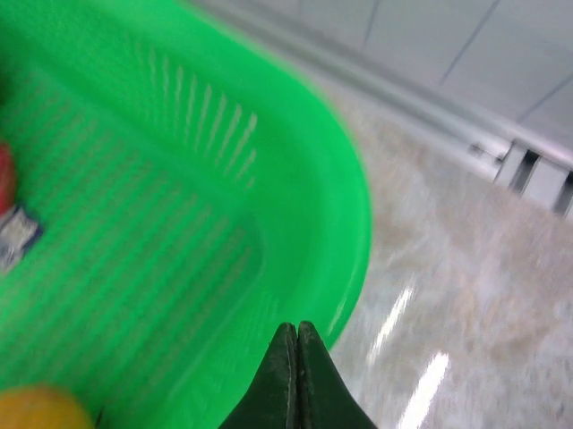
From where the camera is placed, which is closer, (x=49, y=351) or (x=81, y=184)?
(x=49, y=351)

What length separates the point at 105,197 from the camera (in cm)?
20.9

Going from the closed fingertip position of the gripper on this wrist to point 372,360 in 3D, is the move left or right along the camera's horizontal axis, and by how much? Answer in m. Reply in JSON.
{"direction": "right", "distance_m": 0.042}

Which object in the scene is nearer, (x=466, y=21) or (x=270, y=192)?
(x=270, y=192)

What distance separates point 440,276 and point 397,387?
0.07m

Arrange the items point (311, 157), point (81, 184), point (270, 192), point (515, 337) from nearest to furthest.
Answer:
point (311, 157), point (270, 192), point (515, 337), point (81, 184)

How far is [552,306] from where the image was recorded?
0.634 ft

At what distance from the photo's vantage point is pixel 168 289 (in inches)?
7.77

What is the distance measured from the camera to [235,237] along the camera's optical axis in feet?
0.67

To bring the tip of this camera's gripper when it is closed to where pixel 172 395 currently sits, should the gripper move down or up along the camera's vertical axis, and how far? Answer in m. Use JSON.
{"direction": "down", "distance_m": 0.061}

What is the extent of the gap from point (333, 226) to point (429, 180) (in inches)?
4.92

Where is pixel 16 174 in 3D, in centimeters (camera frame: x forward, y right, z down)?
(20.9, -16.5, -2.4)

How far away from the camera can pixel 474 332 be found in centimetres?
19.1

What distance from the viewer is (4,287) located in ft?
0.65

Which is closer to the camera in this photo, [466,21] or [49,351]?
[49,351]

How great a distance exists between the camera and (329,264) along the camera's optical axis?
0.11 m

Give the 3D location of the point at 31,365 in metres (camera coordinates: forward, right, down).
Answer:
(0.188, -0.140, 0.082)

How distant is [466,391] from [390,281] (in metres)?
0.07

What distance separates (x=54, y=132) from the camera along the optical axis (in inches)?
8.58

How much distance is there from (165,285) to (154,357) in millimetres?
39

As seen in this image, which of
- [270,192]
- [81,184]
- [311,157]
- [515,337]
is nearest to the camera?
[311,157]

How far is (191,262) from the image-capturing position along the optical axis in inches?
7.91

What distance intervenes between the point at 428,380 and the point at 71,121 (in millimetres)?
261

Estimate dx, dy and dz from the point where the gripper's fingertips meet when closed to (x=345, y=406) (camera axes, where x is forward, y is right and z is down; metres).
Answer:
(-0.039, 0.007, -0.004)

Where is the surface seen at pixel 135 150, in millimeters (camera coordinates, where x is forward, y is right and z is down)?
(216, -95, -40)

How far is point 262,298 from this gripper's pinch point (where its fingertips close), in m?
0.09

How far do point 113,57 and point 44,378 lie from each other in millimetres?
172
